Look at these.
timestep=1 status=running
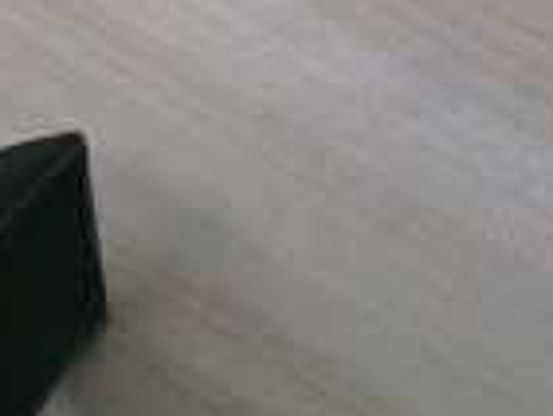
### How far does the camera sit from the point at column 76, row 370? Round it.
0.10 m

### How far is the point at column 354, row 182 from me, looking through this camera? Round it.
0.11 m

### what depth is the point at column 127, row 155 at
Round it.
0.11 m

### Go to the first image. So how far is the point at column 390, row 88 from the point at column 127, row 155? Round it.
0.03 m

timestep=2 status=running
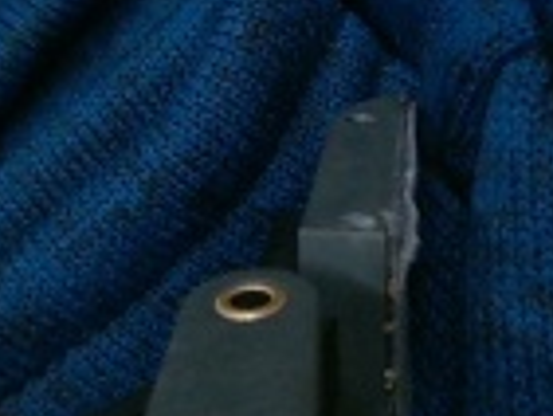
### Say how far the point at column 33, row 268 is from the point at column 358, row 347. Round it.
0.04 m

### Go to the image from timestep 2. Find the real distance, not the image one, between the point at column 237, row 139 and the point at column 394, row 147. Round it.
0.02 m

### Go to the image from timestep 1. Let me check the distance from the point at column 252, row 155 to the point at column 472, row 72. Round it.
0.03 m

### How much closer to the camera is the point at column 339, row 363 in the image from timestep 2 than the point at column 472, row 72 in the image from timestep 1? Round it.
0.03 m

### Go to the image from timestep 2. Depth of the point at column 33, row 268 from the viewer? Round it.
0.10 m

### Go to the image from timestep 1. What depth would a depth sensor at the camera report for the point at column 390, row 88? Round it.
0.11 m

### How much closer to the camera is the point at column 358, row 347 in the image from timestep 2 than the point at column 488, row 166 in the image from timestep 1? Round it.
0.03 m

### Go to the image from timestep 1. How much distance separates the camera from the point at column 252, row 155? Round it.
0.11 m

